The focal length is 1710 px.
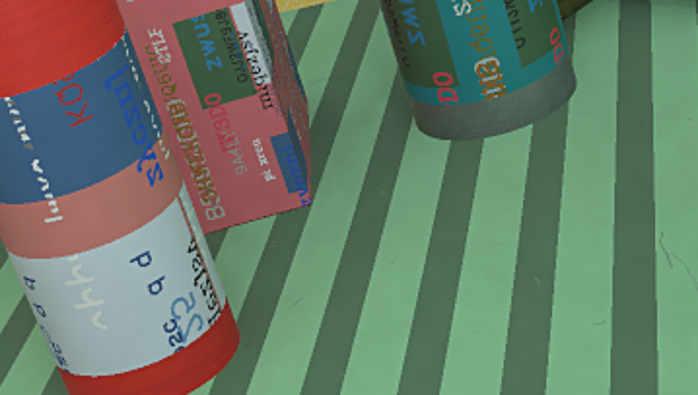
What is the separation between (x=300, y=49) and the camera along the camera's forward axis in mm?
771

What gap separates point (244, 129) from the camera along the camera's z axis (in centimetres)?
60.9

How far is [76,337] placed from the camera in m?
0.519

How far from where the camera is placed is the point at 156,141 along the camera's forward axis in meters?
0.511

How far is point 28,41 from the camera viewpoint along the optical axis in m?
0.476

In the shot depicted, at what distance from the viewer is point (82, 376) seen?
1.730 ft

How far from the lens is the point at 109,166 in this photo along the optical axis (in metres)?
0.497

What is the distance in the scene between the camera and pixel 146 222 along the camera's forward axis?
508 mm

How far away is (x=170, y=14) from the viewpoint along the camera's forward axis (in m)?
0.590
